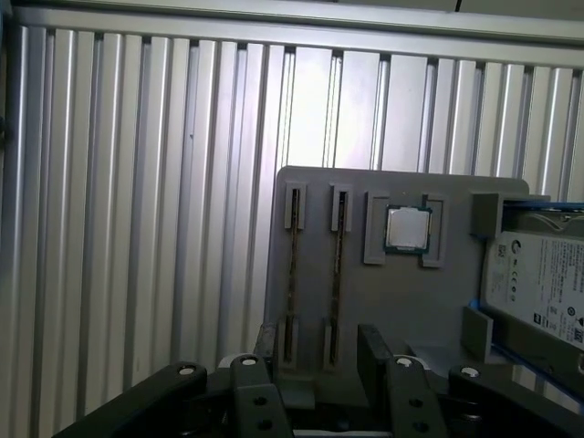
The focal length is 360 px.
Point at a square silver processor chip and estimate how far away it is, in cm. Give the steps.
Pixel: (408, 223)
Opposite edges: (406, 251), (409, 207)
Size in pixels = sqrt((409 - 406)^2 + (251 - 207)^2) = 44 px
True size: about 3.4 cm
Distance = focal length * true size / size in pixels = 360 * 3.4 / 44 = 27.8 cm
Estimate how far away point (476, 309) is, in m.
0.289
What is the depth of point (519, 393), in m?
0.094
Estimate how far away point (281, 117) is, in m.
0.296
